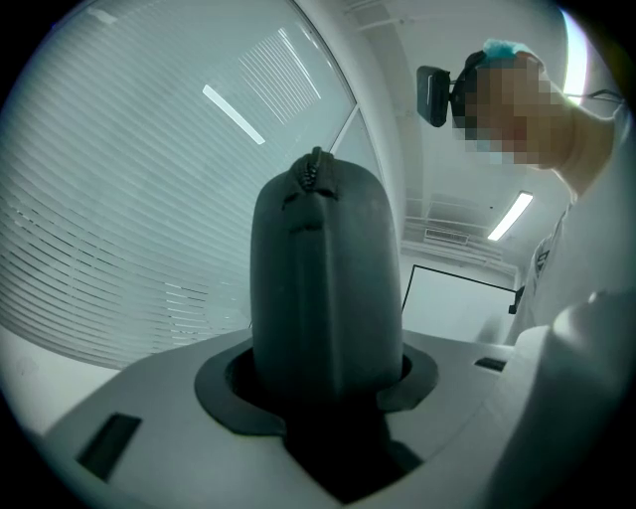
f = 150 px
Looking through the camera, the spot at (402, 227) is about 3.208m away.
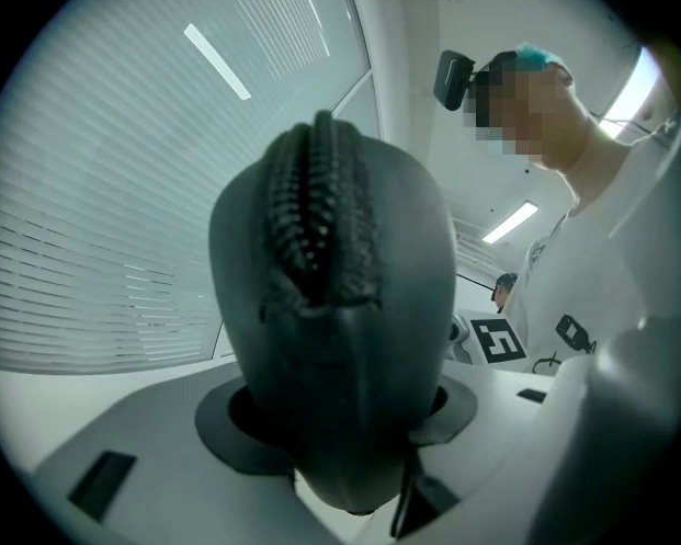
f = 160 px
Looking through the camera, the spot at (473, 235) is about 2.962m away.
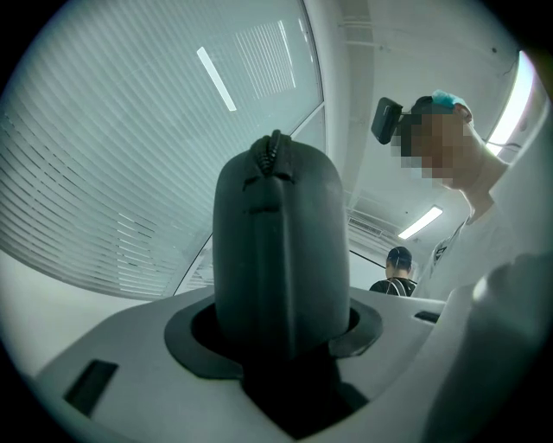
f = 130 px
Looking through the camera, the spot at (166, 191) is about 0.325m away.
